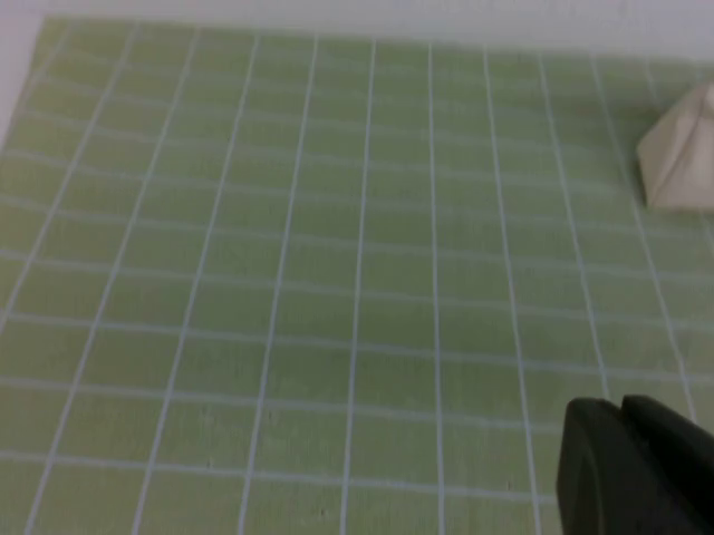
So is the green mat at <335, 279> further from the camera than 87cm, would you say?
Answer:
No.
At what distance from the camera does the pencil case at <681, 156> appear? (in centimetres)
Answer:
45.6
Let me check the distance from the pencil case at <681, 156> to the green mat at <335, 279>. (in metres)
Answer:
0.248
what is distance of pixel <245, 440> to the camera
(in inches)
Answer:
13.8
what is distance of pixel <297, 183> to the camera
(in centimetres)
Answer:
46.9
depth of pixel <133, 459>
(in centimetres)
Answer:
33.9
